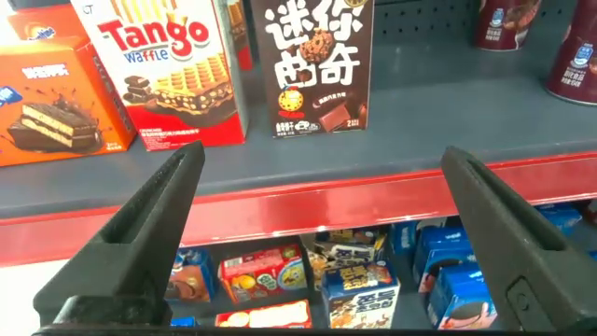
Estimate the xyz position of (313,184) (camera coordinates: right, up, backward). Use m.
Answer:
(0.009, -0.012, -0.248)

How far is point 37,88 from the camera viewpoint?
255mm

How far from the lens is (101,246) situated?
0.07 m

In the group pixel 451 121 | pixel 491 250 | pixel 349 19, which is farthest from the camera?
pixel 451 121

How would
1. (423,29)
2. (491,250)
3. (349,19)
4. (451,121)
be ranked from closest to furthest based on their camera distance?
(491,250) → (349,19) → (451,121) → (423,29)

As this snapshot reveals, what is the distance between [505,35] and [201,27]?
39.2 centimetres

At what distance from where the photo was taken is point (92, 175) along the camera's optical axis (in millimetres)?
274

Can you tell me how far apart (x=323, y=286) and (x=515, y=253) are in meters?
0.41

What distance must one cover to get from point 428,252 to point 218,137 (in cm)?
42.1

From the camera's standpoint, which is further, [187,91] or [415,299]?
[415,299]

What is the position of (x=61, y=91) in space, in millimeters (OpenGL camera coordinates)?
(-203, 65, -258)

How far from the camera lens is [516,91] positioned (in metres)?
0.34

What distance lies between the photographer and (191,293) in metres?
0.58

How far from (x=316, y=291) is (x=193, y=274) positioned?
231 millimetres

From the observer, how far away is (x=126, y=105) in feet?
0.87

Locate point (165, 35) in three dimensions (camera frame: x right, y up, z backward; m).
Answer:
(-0.102, 0.099, -0.230)

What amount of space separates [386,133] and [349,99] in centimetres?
5.0

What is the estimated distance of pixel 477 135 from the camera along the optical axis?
0.922 feet

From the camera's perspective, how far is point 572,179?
0.856ft

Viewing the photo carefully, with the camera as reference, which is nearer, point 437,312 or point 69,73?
point 69,73

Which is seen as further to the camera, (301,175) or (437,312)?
(437,312)

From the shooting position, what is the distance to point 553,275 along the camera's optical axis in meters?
0.07

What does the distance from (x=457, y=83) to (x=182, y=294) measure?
569 mm
